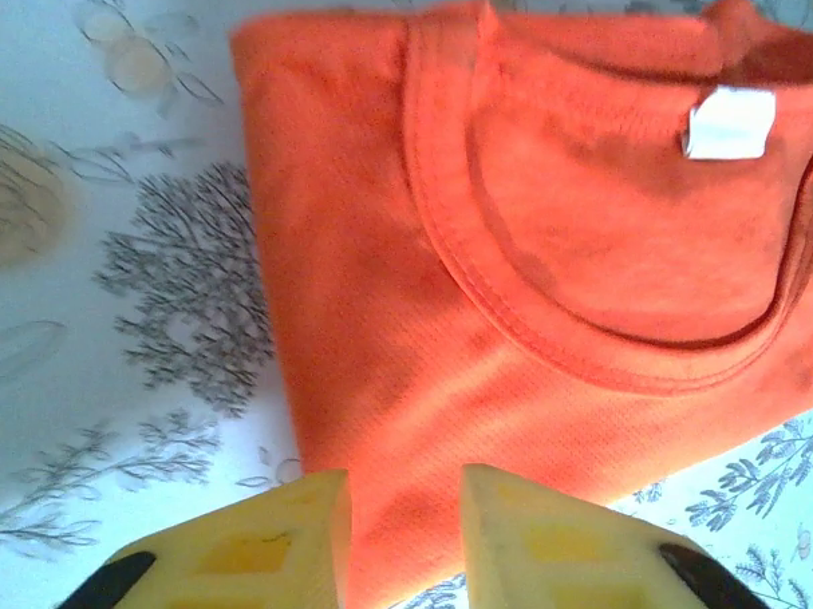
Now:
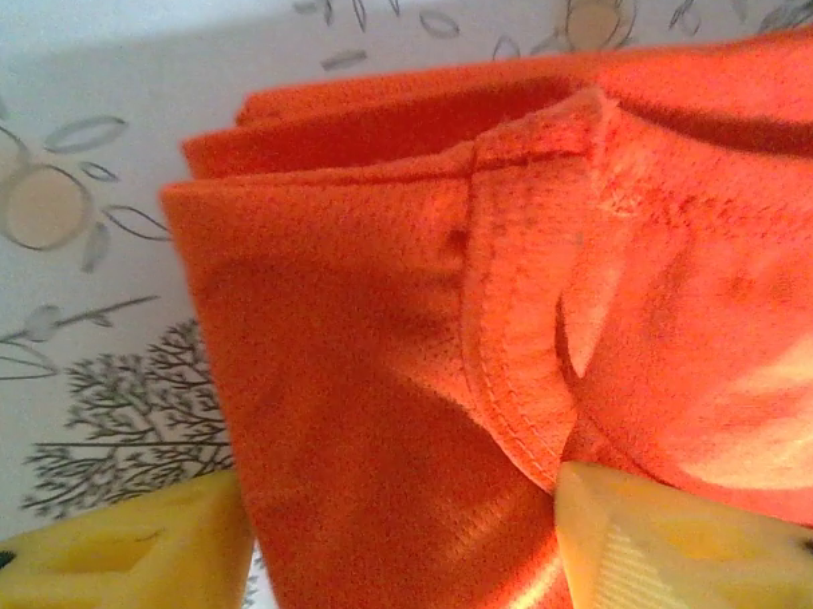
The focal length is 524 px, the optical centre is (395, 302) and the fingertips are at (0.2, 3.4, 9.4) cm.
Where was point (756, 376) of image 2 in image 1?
[600, 217]
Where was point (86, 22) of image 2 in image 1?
out of view
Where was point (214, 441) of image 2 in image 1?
[233, 254]
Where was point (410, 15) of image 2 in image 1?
out of view
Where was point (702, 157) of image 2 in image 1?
[552, 60]
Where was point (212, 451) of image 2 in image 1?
[231, 262]
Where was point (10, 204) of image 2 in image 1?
[116, 60]
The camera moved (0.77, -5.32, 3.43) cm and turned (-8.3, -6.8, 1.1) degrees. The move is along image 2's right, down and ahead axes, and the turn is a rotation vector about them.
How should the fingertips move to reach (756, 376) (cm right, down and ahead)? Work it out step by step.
In image 1: (600, 217)
Lens distortion: small
Without the rotation = (600, 217) rotated by (8.3, 6.8, -1.1) degrees = (682, 124)
Parallax in y = 124 - 376 = -252 px
Pixels from centre = 124 - 302 = -178 px
Depth = (focal length * move down - pixels from centre * move ahead) / parallax = (524 * (-5.32) - (-178) * 3.43) / (-252) = (-2787.68 - (-610.54)) / (-252) = -2177.14 / (-252) = 8.6 cm
Right of the camera = (x - centre x) * depth / focal length = (756 - 395) * 8.6 / 524 = 5.9 cm
Down from the camera = (y - centre y) * depth / focal length = (376 - 302) * 8.6 / 524 = 1.2 cm
From the fingertips = (right, down, depth) - fingertips = (5.9, 1.2, 8.6) - (0.2, 3.4, 9.4) = (5.7, -2.2, -0.8) cm
Between the fingers? no
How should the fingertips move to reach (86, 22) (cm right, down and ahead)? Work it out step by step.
In image 1: out of view, so can't triangulate
Depth ~ 7.5 cm
Right of the camera = (x - centre x) * depth / focal length = (86 - 395) * 7.5 / 524 = -4.4 cm
Down from the camera = (y - centre y) * depth / focal length = (22 - 302) * 7.5 / 524 = -4.0 cm
From the fingertips = (right, down, depth) - fingertips = (-4.4, -4.0, 7.5) - (0.2, 3.4, 9.4) = (-4.6, -7.4, -1.9) cm
Between the fingers? no
